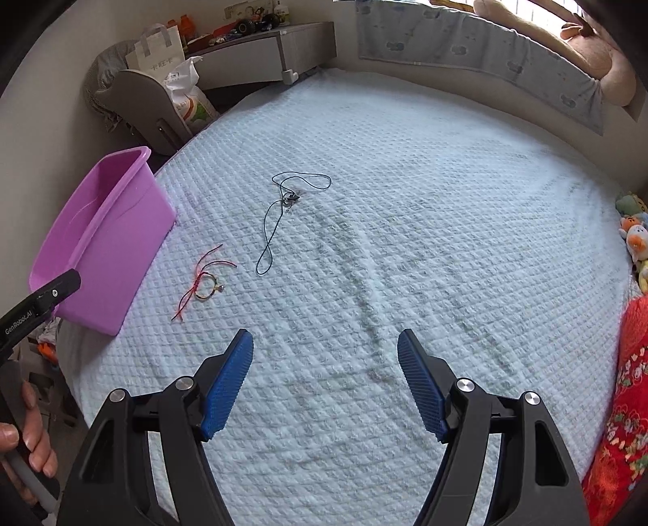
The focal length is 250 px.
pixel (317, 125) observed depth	0.590 m
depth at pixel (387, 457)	0.250 m
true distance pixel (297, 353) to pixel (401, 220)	0.281 m
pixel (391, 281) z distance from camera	0.365 m
